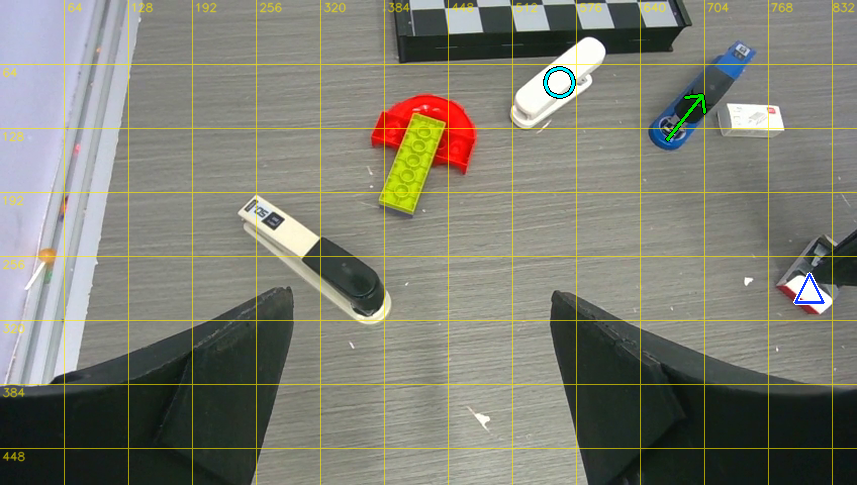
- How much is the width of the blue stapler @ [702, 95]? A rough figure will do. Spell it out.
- thirty millimetres
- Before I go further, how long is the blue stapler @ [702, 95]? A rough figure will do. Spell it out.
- one hundred forty-three millimetres
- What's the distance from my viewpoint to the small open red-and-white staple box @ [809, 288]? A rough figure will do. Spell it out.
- three hundred seventy-nine millimetres
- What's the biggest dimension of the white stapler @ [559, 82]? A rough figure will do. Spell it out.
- one hundred ten millimetres
